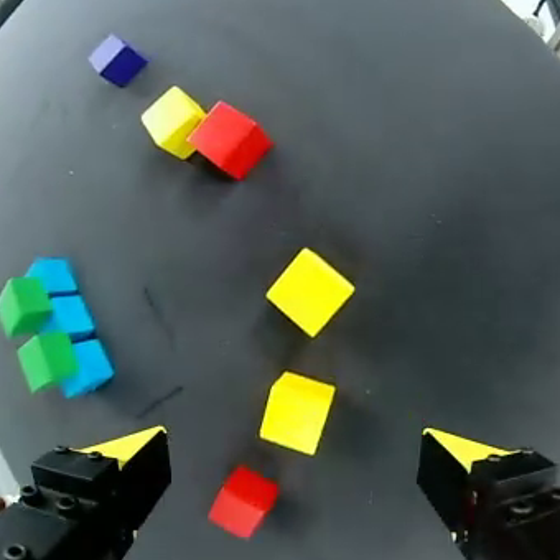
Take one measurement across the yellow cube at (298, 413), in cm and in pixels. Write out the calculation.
Actual size ≈ 3.0 cm
Edges: (267, 402), (325, 422)
Size in the image = √((325 - 267)² + (422 - 402)²) = 61 px
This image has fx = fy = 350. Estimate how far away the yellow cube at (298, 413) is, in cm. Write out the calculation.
Depth = focal length · actual size / size in the image = 350 · 3.0 / 61 = 17.2 cm
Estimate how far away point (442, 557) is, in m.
0.18
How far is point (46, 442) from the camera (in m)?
0.26
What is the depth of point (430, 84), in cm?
16.4
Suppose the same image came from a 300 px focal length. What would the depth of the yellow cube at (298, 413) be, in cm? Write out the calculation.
Depth = focal length · actual size / size in the image = 300 · 3.0 / 61 = 14.8 cm
